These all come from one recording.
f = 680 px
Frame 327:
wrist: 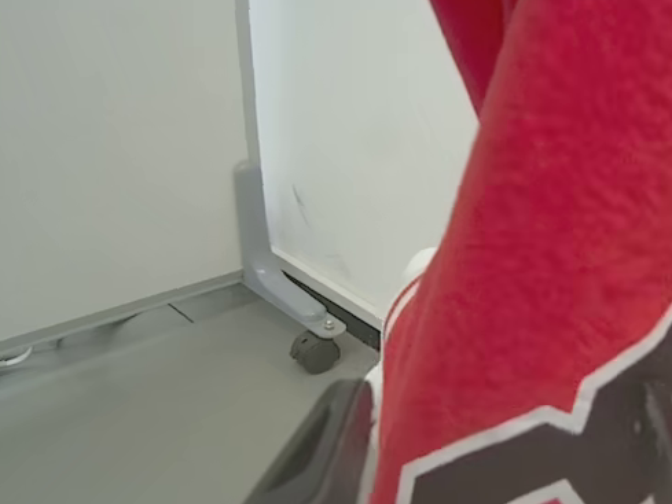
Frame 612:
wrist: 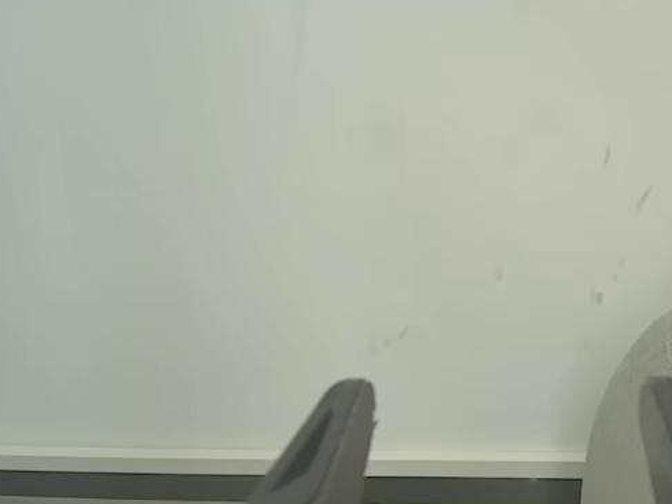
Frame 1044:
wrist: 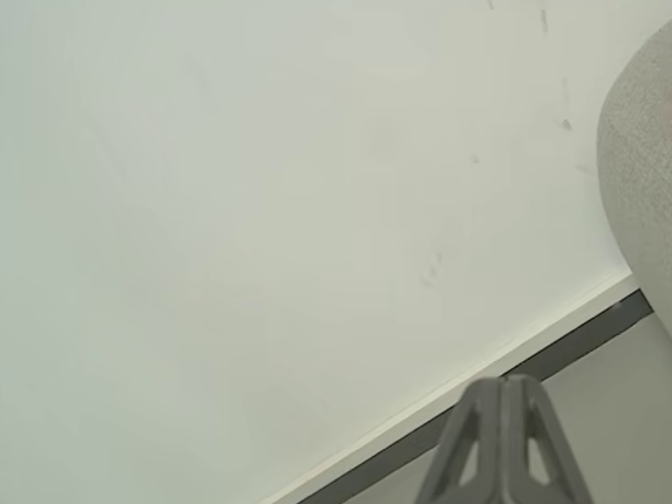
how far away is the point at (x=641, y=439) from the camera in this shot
Maybe 24.1 in.
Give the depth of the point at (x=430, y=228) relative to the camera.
Roughly 27.5 in from the viewpoint.
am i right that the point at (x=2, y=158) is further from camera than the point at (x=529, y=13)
yes
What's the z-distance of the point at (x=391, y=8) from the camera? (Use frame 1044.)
The depth is 24.2 in.
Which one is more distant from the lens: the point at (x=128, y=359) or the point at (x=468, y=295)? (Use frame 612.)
Probably the point at (x=128, y=359).
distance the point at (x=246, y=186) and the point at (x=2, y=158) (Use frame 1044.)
Approximately 8.1 in.
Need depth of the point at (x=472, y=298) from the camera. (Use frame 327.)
Somewhere near 4.4 in.
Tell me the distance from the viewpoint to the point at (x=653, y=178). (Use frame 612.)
Close to 20.3 in.
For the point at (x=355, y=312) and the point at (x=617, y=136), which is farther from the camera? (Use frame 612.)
The point at (x=355, y=312) is more distant.
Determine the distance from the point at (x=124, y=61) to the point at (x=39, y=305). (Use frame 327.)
Somewhere around 12.5 in.
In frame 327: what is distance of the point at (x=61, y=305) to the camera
About 37.9 in from the camera.
